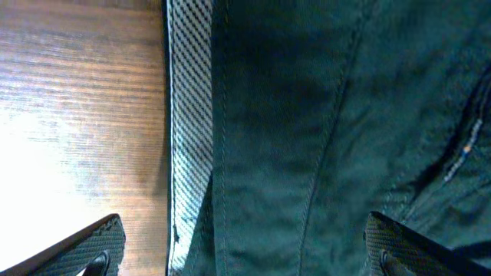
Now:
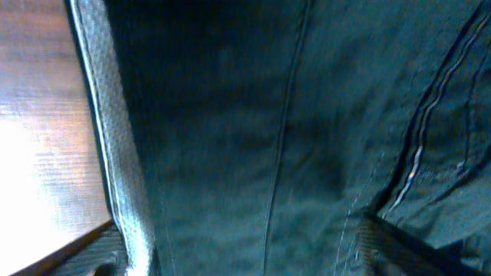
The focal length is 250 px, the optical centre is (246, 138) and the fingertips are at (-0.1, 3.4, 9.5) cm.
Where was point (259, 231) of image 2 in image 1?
[305, 191]
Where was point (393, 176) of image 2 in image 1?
[447, 148]
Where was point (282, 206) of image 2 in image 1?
[331, 168]
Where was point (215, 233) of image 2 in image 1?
[265, 186]
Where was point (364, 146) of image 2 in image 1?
[420, 112]
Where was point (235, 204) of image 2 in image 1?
[287, 157]
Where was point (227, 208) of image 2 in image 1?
[280, 159]
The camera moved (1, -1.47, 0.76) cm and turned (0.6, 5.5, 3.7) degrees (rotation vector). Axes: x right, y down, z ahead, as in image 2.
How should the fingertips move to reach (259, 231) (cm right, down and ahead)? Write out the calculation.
In image 1: (305, 191)
Lens distortion: small
Without the rotation = (305, 191) rotated by (-0.6, -5.5, -3.7) degrees = (284, 190)
Disparity in y = 190 - 231 = -41 px
Pixels from centre = 190 - 138 = 52 px
Depth = (focal length * move down - pixels from centre * move ahead) / disparity = (250 * (-1.47) - 52 * 0.76) / (-41) = (-367.5 - 39.52) / (-41) = -407.02 / (-41) = 9.9 cm
Right of the camera = (x - centre x) * depth / focal length = (259 - 246) * 9.9 / 250 = 0.5 cm
Down from the camera = (y - centre y) * depth / focal length = (231 - 138) * 9.9 / 250 = 3.7 cm
Offset = (right, down, depth) - fingertips = (0.5, 3.7, 9.9) - (-0.1, 3.4, 9.5) = (0.6, 0.3, 0.4) cm
Would closing now pinch that exact spot? yes
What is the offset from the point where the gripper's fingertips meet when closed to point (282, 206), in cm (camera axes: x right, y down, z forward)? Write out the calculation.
In image 1: (331, 168)
Lens distortion: small
Without the rotation = (331, 168) rotated by (-0.6, -5.5, -3.7) degrees = (307, 165)
Disparity in y = 165 - 206 = -41 px
Pixels from centre = 165 - 138 = 27 px
Depth = (focal length * move down - pixels from centre * move ahead) / disparity = (250 * (-1.47) - 27 * 0.76) / (-41) = (-367.5 - 20.52) / (-41) = -388.02 / (-41) = 9.5 cm
Right of the camera = (x - centre x) * depth / focal length = (282 - 246) * 9.5 / 250 = 1.4 cm
Down from the camera = (y - centre y) * depth / focal length = (206 - 138) * 9.5 / 250 = 2.6 cm
Offset = (right, down, depth) - fingertips = (1.4, 2.6, 9.5) - (-0.1, 3.4, 9.5) = (1.5, -0.8, 0.0) cm
Would closing now pinch that exact spot? yes
